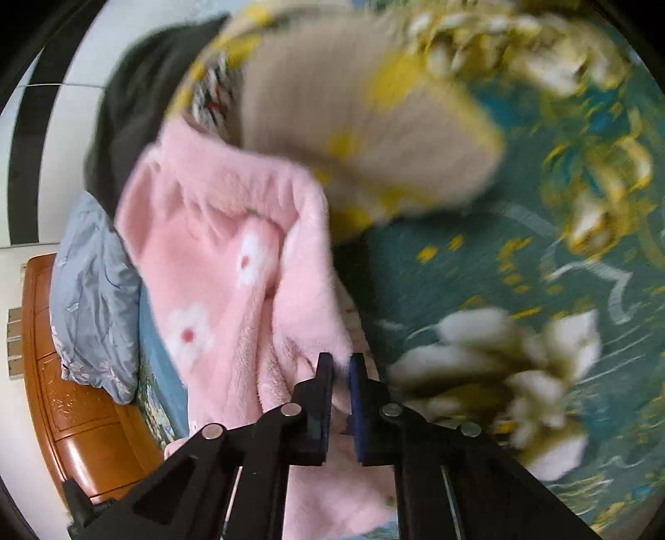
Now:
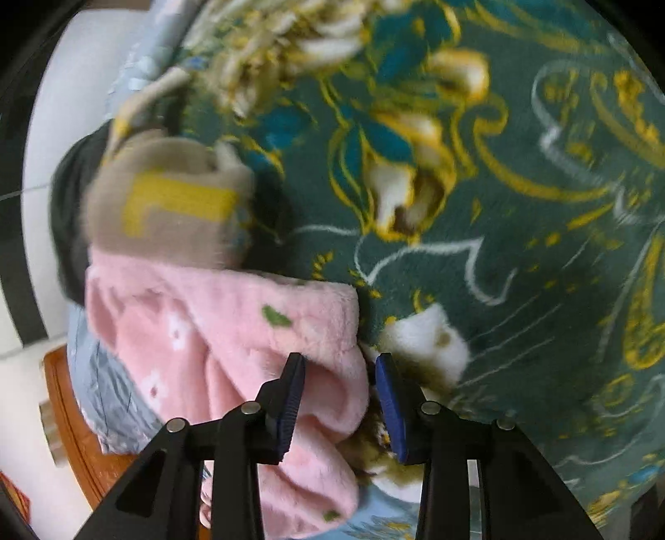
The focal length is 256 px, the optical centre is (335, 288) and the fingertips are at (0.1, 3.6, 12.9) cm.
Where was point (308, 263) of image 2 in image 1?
[499, 240]
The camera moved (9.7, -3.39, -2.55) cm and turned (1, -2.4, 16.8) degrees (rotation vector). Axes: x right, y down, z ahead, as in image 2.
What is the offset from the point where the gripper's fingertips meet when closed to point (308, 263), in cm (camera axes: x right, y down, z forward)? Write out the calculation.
Match in image 1: (499, 240)
Lens distortion: too large to triangulate
Depth by eye: about 13.6 cm
Right of the camera = (x - centre x) * depth / focal length = (308 - 335) * 13.6 / 256 = -1.4 cm
Down from the camera = (y - centre y) * depth / focal length = (263 - 288) * 13.6 / 256 = -1.3 cm
From the fingertips = (right, down, depth) - fingertips = (-1.4, -1.3, 13.6) - (0.1, 3.6, 12.9) = (-1.5, -4.9, 0.7) cm
Between the fingers? no
